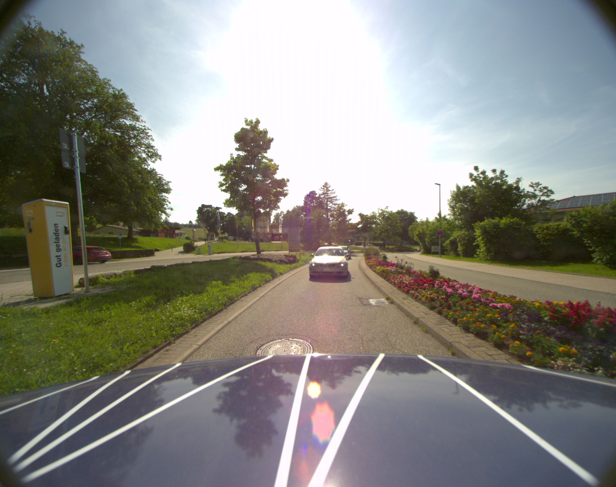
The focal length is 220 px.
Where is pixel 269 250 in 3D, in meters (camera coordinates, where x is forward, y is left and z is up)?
(50.52, 9.17, -0.94)

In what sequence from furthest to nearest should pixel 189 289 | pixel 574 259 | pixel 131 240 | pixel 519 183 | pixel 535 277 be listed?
pixel 131 240 > pixel 519 183 > pixel 574 259 > pixel 535 277 > pixel 189 289

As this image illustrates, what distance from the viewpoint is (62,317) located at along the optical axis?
143 inches

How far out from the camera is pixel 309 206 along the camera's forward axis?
7706cm

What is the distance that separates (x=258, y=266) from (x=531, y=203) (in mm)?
21597

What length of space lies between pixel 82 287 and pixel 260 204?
38.9 feet

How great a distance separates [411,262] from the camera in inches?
738

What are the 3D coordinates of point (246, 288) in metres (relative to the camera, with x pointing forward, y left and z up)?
(7.06, 2.04, -1.38)

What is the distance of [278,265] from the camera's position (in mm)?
13515

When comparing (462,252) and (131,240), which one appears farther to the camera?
(131,240)

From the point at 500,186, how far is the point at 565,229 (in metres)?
8.83

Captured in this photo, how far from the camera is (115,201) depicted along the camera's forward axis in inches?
907

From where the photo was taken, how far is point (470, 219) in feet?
69.6

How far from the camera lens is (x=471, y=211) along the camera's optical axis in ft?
67.3

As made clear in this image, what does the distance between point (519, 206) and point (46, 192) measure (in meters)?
44.7

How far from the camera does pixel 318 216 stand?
66609 millimetres

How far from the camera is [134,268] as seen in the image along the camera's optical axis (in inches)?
580

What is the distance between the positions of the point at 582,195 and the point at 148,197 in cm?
6893

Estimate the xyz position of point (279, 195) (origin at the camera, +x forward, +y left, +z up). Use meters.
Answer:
(15.05, 2.07, 3.52)

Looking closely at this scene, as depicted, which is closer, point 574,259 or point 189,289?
point 189,289

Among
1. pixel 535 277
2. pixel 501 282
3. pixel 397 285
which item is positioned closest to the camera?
pixel 397 285

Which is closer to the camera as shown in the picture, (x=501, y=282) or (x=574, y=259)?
(x=501, y=282)

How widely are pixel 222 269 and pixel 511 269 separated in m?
15.4
